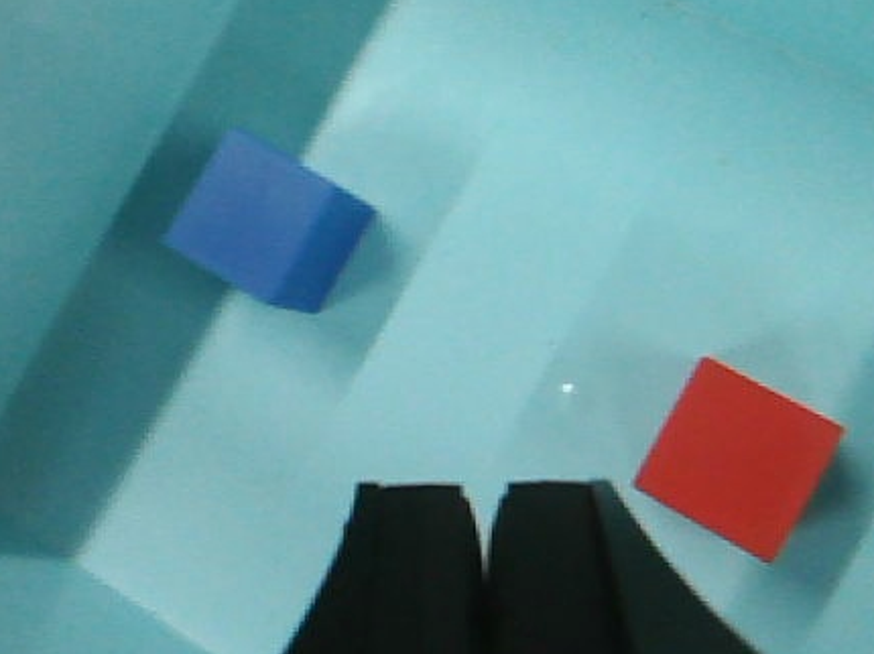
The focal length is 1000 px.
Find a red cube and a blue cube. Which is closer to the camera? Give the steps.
Red cube: pixel (740, 453), depth ≈ 22.7 cm
Blue cube: pixel (269, 220), depth ≈ 27.2 cm
Compare the depths: 22.7 < 27.2
Closer: red cube
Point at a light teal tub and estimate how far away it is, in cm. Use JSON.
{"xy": [708, 151], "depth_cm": 28.7}
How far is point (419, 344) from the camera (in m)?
0.293
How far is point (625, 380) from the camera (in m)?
0.281
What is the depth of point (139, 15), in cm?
28.7
